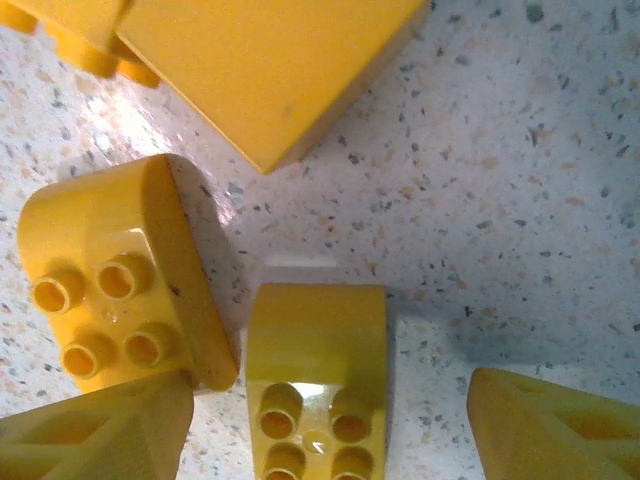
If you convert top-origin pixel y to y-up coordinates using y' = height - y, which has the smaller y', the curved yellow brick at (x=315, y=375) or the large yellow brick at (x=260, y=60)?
The curved yellow brick
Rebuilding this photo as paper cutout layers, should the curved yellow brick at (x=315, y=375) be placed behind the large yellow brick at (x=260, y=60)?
Yes
